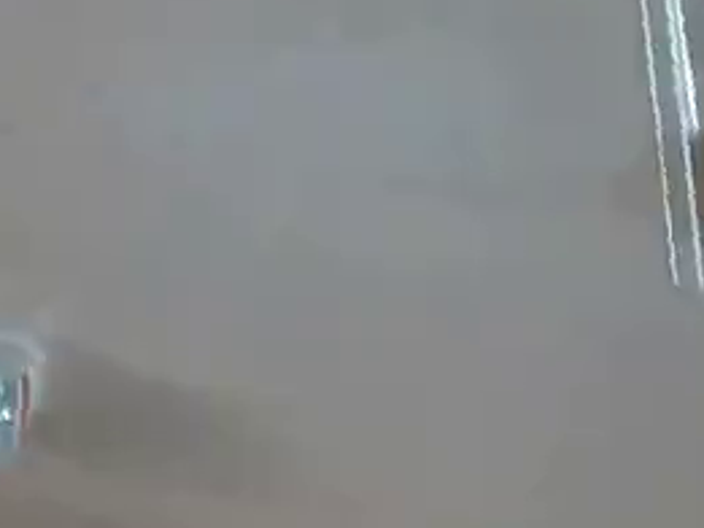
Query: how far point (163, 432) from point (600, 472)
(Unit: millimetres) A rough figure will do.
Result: Approximately 278 mm.
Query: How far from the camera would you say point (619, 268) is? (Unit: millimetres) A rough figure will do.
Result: Approximately 683 mm.
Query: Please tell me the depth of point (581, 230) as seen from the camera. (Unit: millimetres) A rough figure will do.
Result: Approximately 679 mm.
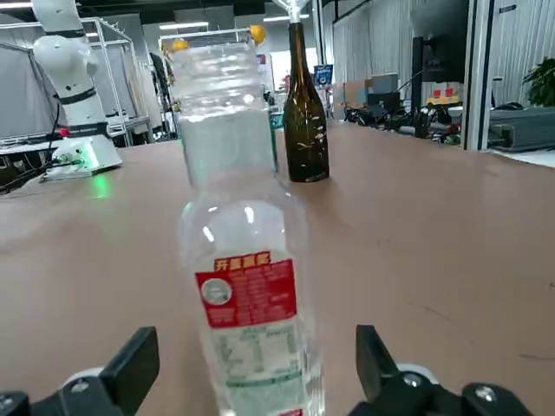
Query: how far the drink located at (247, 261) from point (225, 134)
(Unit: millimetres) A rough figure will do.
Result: Approximately 52 mm.
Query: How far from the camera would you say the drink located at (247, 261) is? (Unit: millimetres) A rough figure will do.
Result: Approximately 135 mm.
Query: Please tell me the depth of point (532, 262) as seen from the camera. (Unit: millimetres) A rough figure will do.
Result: Approximately 318 mm.
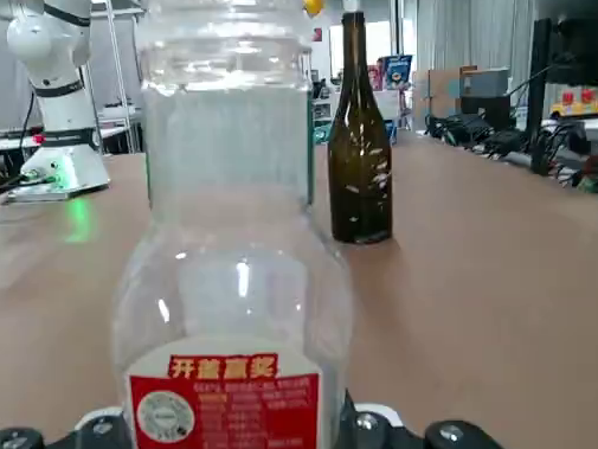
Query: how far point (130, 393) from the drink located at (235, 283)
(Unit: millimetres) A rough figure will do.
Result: Approximately 31 mm.
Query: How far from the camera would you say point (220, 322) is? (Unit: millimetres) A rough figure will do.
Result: Approximately 92 mm.
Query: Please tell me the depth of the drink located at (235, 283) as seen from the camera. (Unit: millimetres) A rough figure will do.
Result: Approximately 96 mm.
